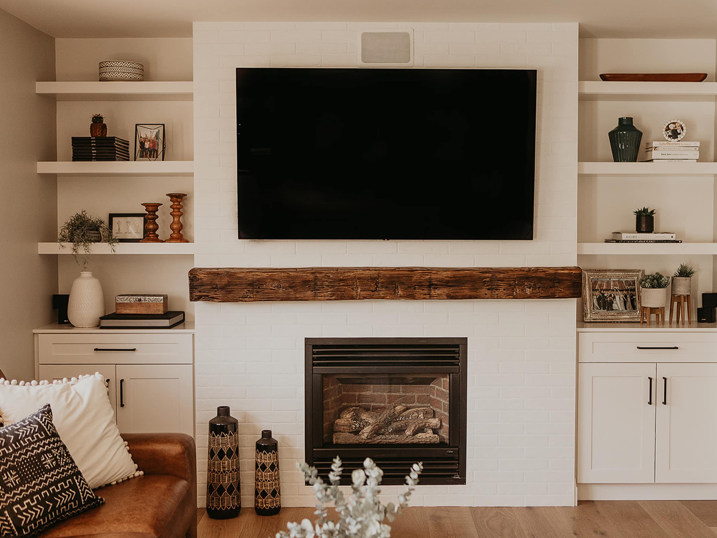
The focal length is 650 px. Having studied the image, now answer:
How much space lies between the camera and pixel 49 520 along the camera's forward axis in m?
2.05

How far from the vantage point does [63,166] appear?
3500 mm

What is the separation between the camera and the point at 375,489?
58.8 inches

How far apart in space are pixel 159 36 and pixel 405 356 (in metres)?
2.23

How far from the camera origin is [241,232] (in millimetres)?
3287

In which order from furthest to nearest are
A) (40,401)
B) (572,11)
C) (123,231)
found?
(123,231)
(572,11)
(40,401)

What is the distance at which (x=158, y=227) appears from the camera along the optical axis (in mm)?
3677

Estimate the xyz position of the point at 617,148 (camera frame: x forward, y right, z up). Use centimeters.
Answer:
(349, 140, 65)

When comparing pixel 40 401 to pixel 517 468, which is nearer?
pixel 40 401

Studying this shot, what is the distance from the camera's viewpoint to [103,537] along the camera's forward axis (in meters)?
2.01

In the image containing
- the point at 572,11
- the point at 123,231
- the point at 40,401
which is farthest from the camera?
the point at 123,231

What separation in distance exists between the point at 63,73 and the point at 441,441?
9.62ft

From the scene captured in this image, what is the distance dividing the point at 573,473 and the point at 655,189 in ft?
5.46

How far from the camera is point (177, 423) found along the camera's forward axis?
3.46 m

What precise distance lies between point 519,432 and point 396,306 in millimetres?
921

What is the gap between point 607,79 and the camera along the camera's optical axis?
11.3ft

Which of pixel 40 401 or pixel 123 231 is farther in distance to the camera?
pixel 123 231

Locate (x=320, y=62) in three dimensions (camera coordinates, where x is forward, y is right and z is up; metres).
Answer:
(3.29, -0.19, 1.04)

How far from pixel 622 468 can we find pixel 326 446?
156cm

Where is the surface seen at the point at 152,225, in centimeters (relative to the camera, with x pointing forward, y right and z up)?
(361, -114, 24)

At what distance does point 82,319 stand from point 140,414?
598 millimetres

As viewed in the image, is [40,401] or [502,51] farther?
[502,51]

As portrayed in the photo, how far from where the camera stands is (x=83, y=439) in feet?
7.75
